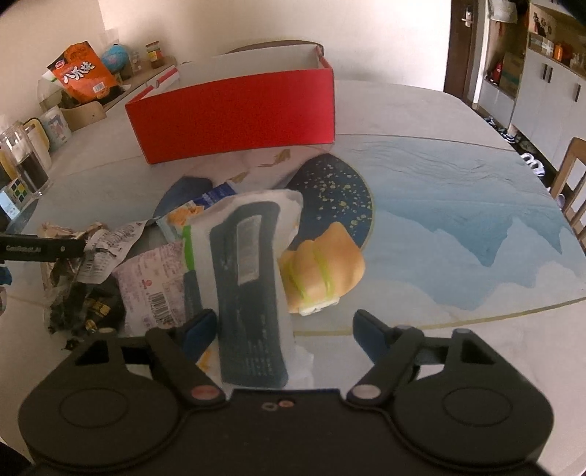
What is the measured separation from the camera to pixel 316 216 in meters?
0.261

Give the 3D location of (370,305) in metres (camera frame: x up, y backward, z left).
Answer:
(-0.043, -0.196, -0.063)

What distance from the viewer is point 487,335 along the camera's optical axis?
16.3cm

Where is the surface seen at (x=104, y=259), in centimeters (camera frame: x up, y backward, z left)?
(-0.9, -20.7, 16.7)

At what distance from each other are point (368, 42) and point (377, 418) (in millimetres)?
1312

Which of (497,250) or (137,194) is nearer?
(497,250)

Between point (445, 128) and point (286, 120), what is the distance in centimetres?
27.5

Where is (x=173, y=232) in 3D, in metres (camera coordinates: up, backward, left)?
(0.016, -0.253, 0.113)

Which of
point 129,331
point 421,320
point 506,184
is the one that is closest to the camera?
point 129,331

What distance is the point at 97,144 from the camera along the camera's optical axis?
484mm

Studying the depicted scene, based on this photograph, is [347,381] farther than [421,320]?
No

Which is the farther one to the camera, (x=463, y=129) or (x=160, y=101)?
(x=463, y=129)

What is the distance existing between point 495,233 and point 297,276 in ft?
0.735

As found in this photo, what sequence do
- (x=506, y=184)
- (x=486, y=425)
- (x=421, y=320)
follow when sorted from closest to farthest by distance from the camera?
(x=486, y=425), (x=421, y=320), (x=506, y=184)

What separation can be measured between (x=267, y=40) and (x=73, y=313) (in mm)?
1232

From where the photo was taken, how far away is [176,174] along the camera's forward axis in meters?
0.336

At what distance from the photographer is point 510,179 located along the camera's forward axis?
0.279m

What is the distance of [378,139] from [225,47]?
1.051 m

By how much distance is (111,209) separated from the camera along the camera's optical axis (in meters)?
0.309

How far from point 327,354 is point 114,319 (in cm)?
16.7

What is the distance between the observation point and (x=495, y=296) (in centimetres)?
18.3

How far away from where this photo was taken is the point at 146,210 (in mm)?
295

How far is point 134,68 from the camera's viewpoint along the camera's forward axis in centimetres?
95.2
